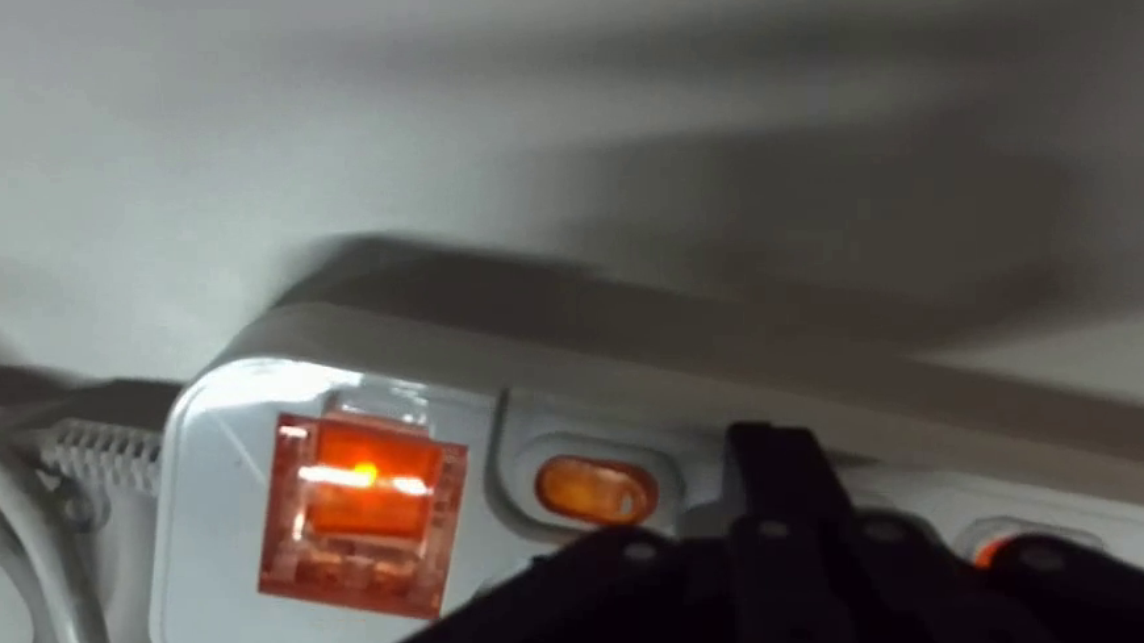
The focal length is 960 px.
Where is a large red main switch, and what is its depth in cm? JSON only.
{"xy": [362, 516], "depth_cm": 17.2}
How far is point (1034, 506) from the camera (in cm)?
18.0
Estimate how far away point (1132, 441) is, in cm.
21.4
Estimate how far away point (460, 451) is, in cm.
16.9
